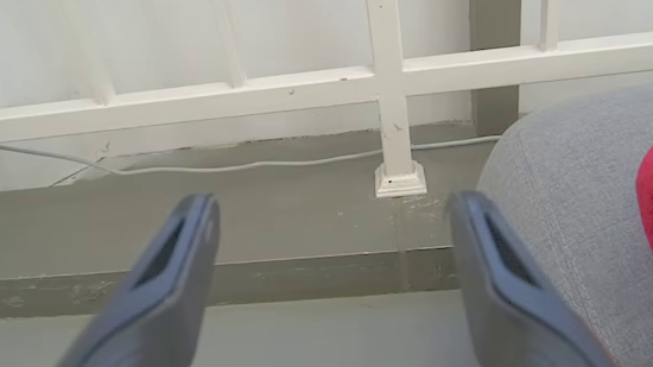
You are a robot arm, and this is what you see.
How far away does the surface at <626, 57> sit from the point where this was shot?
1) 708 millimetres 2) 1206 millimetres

1

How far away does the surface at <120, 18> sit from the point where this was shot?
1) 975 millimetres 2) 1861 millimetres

1

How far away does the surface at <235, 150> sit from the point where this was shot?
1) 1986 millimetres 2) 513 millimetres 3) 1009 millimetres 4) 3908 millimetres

3

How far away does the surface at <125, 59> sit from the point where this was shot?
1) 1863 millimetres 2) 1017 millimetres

2

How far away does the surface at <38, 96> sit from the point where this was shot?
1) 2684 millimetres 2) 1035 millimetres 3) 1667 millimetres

2

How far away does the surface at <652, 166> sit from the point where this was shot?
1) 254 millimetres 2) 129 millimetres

1

